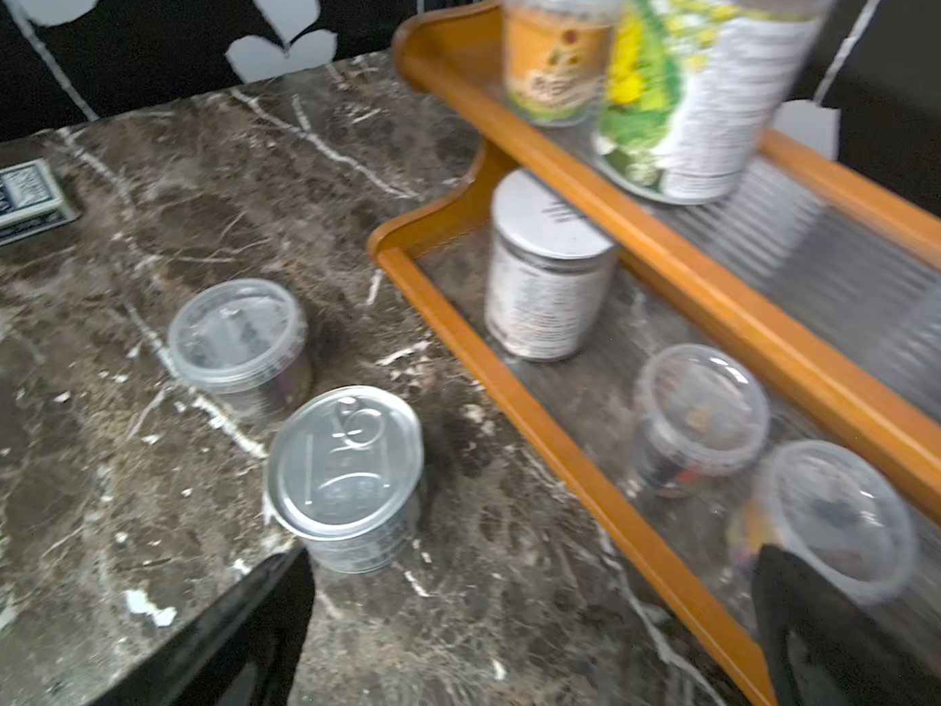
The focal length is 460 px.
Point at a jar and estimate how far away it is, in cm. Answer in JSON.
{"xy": [552, 255], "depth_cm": 25.4}
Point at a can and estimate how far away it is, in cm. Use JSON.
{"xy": [343, 471], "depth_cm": 22.8}
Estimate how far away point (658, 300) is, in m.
0.40
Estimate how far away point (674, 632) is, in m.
0.25
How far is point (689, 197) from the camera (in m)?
0.23
